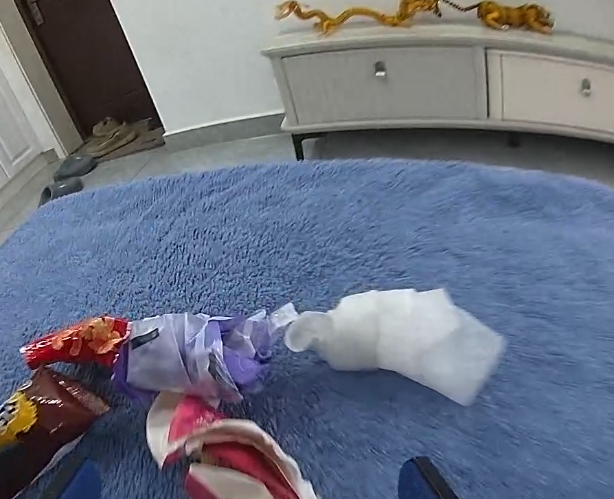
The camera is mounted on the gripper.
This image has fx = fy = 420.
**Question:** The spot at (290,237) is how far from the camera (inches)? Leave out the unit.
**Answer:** 9.8

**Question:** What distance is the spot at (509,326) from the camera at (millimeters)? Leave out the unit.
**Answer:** 172

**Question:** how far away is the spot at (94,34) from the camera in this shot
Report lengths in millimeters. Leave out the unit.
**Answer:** 1901

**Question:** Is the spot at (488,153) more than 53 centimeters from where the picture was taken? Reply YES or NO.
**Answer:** YES

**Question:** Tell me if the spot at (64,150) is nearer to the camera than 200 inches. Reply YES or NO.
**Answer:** YES

